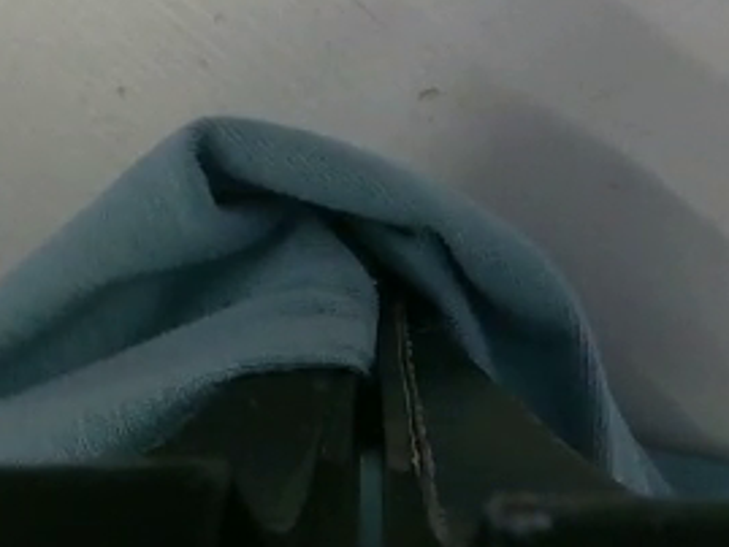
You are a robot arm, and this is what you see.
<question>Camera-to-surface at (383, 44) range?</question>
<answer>16.1 centimetres</answer>
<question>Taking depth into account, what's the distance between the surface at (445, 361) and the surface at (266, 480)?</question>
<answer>3.3 centimetres</answer>
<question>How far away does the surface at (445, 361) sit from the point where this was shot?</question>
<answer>10.4 centimetres</answer>
